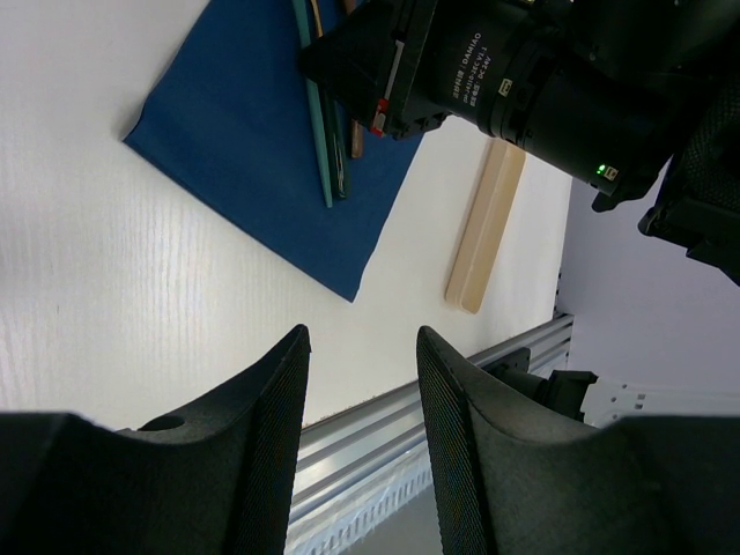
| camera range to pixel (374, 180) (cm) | 37 |
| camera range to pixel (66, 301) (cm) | 22 |
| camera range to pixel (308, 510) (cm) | 38 |
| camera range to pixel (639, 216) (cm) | 75 |
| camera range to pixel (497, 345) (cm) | 62 |
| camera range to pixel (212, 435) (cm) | 6 |
